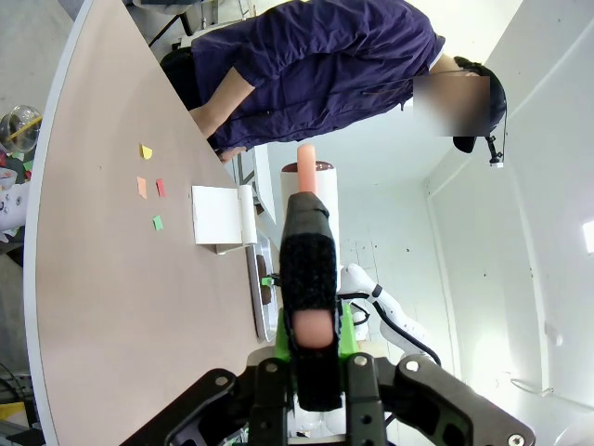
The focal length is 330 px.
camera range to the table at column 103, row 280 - 0.3 m
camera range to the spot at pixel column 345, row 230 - 4.1 m
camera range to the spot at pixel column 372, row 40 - 0.7 m
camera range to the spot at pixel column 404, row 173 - 3.7 m
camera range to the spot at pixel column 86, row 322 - 0.2 m
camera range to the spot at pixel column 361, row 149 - 3.2 m
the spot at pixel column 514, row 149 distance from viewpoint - 2.1 m
